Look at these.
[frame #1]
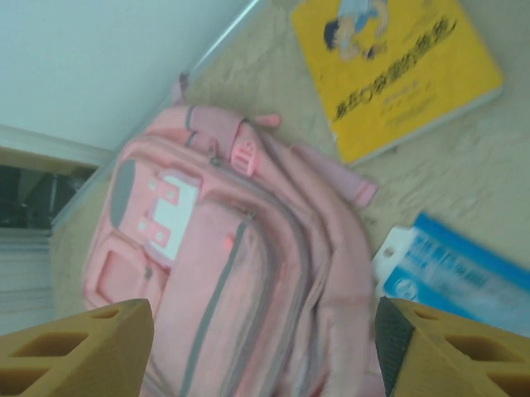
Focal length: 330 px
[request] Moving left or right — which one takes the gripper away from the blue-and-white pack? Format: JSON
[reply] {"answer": "left"}
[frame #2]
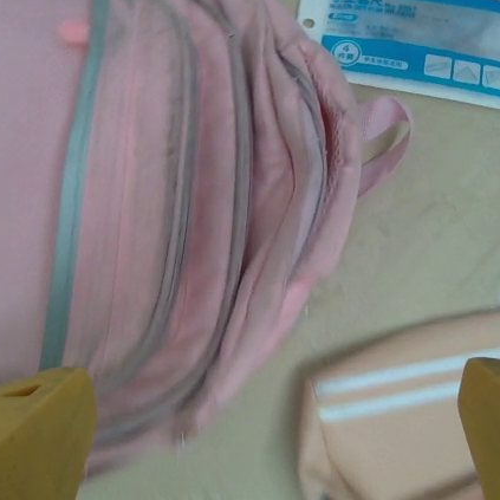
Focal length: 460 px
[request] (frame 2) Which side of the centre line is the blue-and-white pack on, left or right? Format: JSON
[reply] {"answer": "right"}
